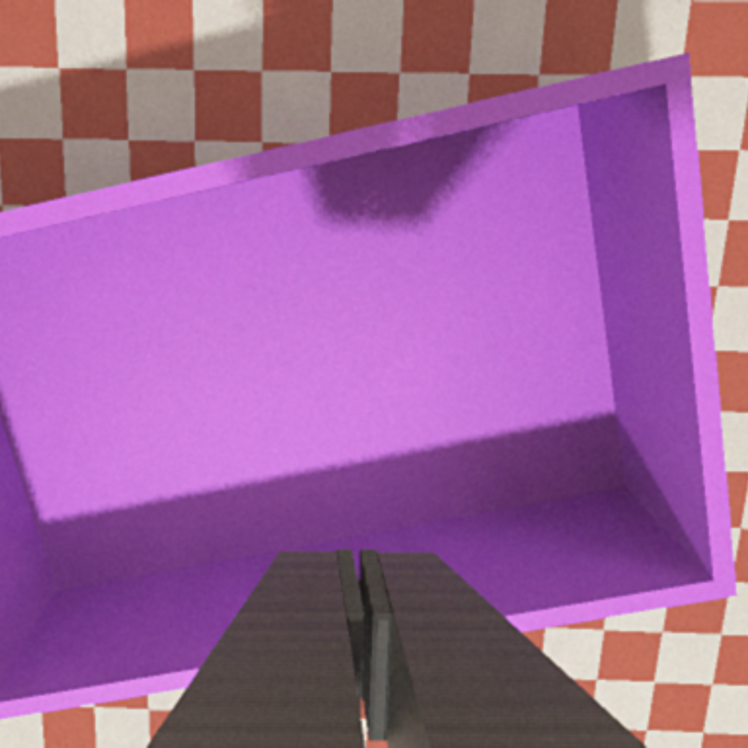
**Question:** From the tips of the fingers, how far forward along the approach axis is point (478, 36)? Give it in metres. Leave out the unit.
**Answer:** 0.095

**Question:** how far should the hand go to the side and up or down to be in front of the bin at (302, 384)
Give it in metres.
**Answer:** left 0.005, up 0.006

**Question:** Operator question: is point (96, 199) on the right of the gripper? Write 1 for yes and 0 for no.
**Answer:** 0

**Question:** To center the gripper on point (478, 36), go left or right?
**Answer:** right

**Question:** What's the forward offset of the bin at (302, 384) from the fingertips along the tool axis? Give it in metres. Leave out the unit.
**Answer:** 0.095

**Question:** How far forward along the tool axis does point (96, 199) sit relative to the gripper's fingertips? Give it in metres. Leave out the unit.
**Answer:** 0.049

